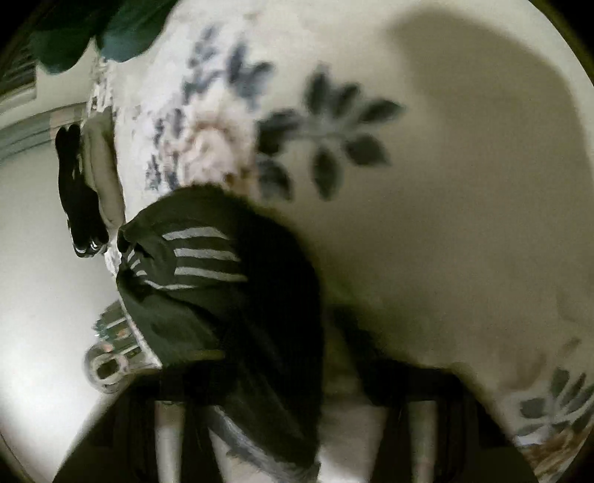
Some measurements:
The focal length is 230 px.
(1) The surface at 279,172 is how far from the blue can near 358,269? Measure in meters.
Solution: There isn't a blue can in this view.
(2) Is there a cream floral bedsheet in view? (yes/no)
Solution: yes
